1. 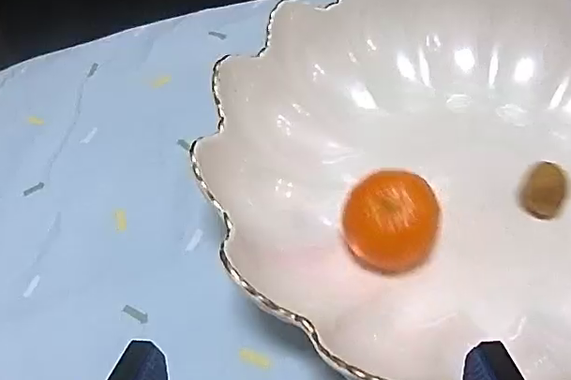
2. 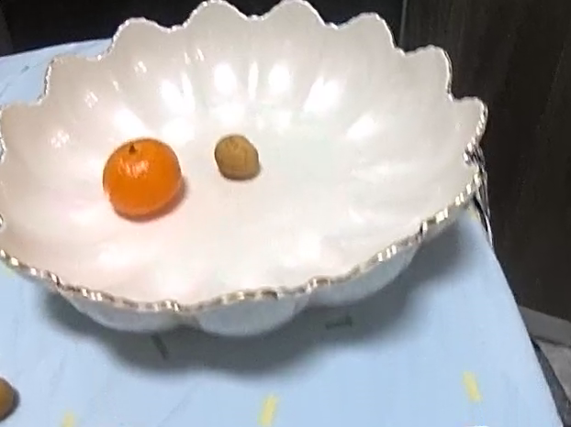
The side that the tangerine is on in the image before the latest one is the right.
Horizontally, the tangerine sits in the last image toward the left.
